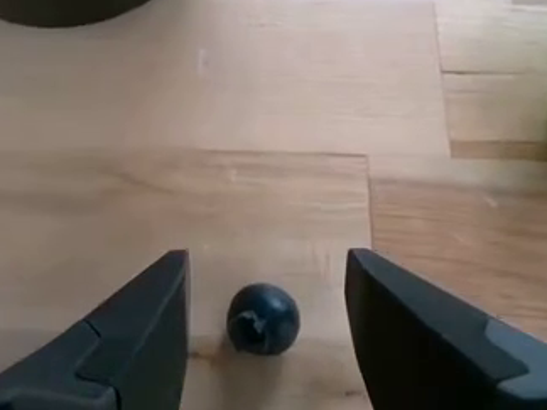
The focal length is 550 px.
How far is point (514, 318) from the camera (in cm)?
12.5
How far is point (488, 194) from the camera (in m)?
0.134
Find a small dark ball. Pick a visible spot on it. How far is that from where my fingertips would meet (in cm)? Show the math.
Where the fingertips would meet: at (275, 271), depth ≈ 10.9 cm
Small dark ball: at (264, 318), depth ≈ 11.2 cm
Forward = object depth - fingertip depth = 11.2 - 10.9 = 0.3 cm
Right of the fingertips ≈ -0.2 cm
Down from the fingertips ≈ 1.0 cm
Total distance = √(forward² + right² + down²) = √(0.3² + (-0.2)² + 1.0²) = 1.1 cm
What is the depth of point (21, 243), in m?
0.127
